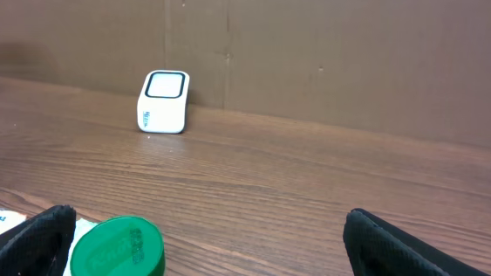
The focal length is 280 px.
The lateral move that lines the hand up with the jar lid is 0.066 metres to the left.
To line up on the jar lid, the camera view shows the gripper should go down.
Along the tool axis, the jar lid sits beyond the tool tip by 0.076 metres.
